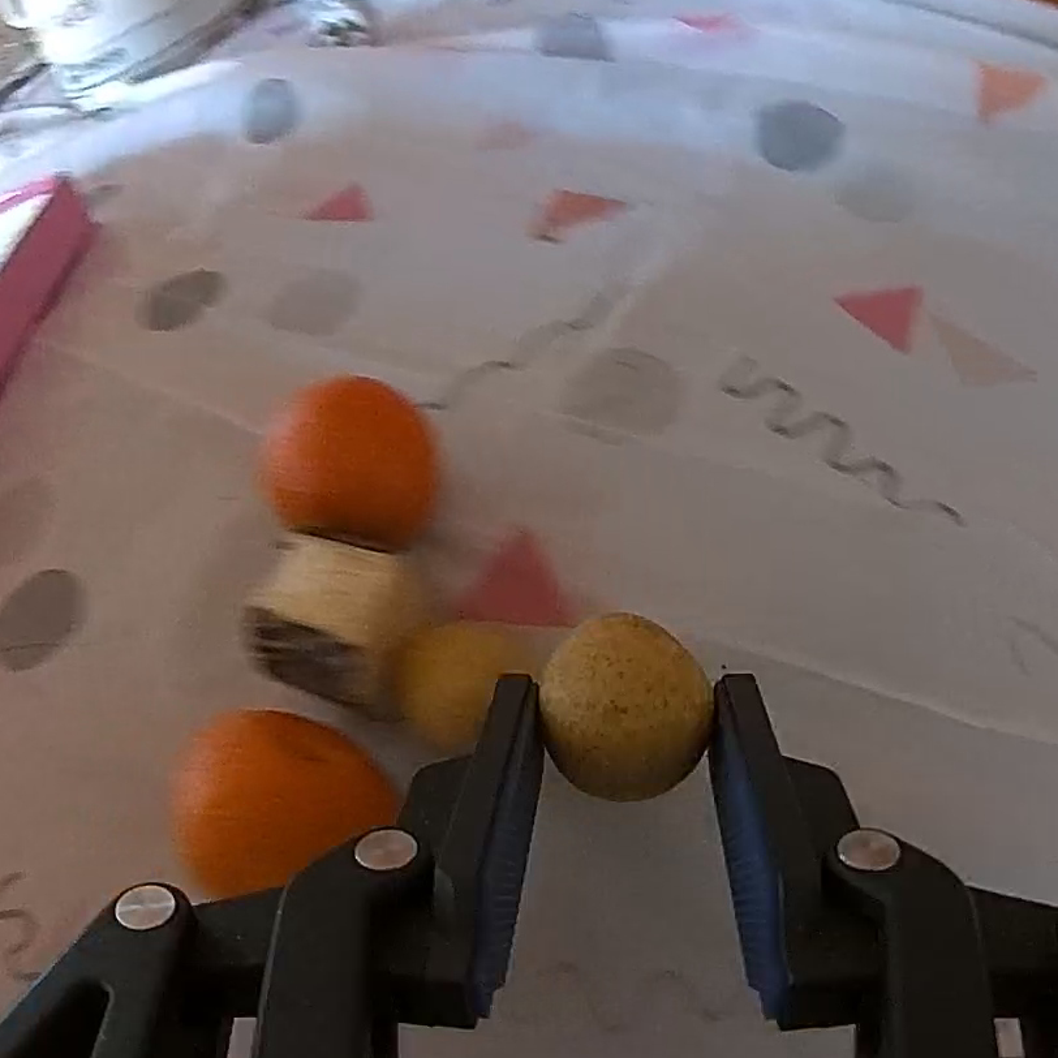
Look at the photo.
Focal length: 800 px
Q1. I need the width of the speckled yellow fruit near 623,693. Give it in millimetres. No need to be exact.
A1. 26 millimeters

Q2. I want to know how far the speckled yellow fruit near 623,693 is from the camera. Give it in millimetres. No need to be exact.
A2. 106 millimeters

